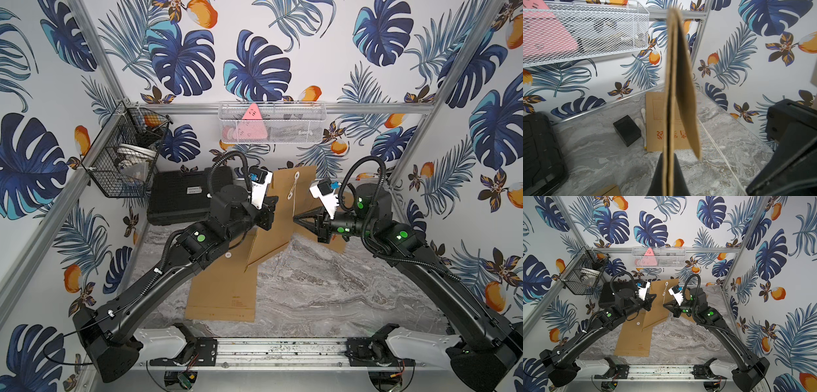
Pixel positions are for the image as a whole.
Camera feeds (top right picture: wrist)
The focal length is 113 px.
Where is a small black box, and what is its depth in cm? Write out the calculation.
Pixel: (627, 130)
Edge pixels: (619, 119), (635, 140)
Size in pixels = √((635 - 619)² + (140 - 119)²) = 26 px
Physical size ≈ 10.8 cm
Depth = focal length · physical size / size in pixels = 113 · 10.8 / 26 = 46.9 cm
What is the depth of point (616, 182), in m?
0.37
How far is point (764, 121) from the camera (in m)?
0.60
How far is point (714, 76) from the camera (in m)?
0.76
